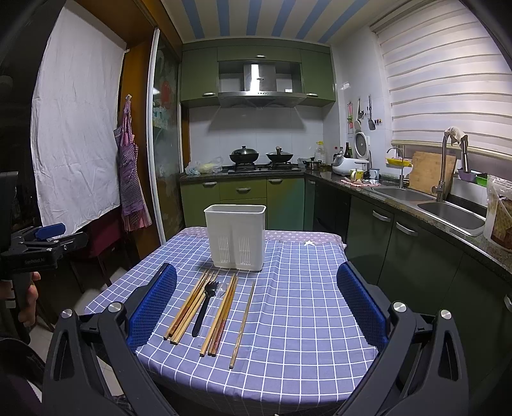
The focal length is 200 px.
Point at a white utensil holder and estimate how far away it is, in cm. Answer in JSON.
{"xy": [236, 235], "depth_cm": 46.7}
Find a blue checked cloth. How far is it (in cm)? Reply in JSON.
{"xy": [298, 307], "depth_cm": 35.5}
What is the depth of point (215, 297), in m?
0.394
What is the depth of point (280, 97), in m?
1.824
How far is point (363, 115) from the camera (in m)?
1.577
